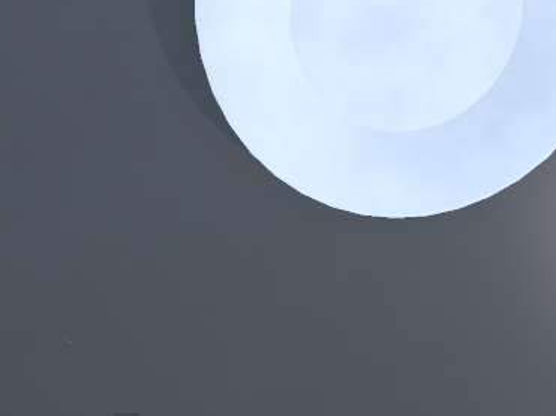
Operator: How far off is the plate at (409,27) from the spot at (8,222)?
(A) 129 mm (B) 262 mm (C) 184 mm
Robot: (B)
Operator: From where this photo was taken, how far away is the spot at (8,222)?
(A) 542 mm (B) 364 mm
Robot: (B)
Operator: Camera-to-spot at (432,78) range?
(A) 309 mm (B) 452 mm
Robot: (A)
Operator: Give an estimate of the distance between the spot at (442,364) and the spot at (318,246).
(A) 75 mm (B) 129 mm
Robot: (B)
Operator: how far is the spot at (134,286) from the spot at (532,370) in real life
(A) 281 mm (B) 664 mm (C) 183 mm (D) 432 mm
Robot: (A)
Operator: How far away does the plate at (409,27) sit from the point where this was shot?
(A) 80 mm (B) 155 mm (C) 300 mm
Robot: (C)
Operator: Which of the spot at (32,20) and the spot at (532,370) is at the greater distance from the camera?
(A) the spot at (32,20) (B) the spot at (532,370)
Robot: (B)
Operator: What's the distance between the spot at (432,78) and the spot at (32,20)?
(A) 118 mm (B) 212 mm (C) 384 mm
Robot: (B)
